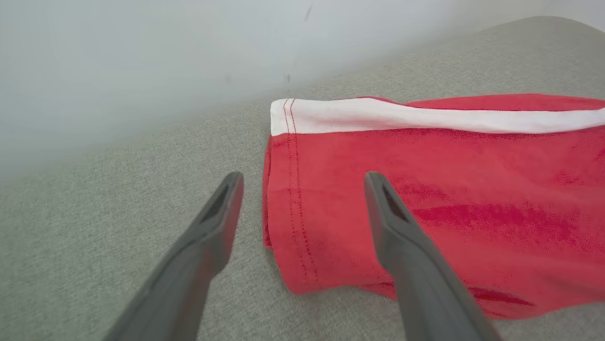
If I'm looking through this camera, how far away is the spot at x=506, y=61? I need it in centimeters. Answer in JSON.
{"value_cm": 30.8}
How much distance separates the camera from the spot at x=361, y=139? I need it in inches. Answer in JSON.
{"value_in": 8.2}
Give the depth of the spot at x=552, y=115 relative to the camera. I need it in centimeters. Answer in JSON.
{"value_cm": 20.1}
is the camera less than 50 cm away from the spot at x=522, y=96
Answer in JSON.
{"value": true}
